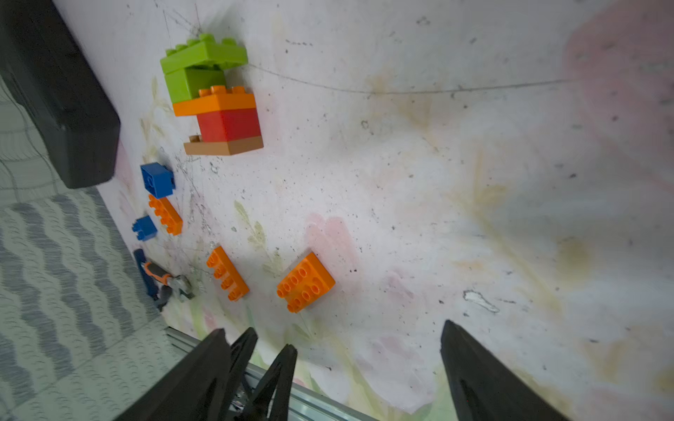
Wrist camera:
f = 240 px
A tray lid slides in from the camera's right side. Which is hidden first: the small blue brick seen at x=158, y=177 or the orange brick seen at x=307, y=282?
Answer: The orange brick.
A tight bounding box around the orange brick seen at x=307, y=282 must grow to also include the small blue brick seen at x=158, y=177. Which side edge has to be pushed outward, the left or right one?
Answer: Left.
